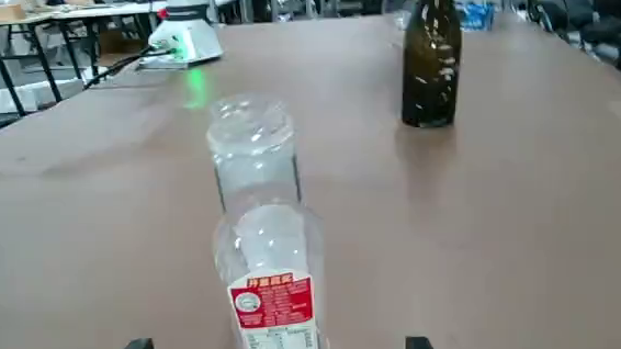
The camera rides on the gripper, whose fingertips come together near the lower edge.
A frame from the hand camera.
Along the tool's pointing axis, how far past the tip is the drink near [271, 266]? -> 6.2 centimetres
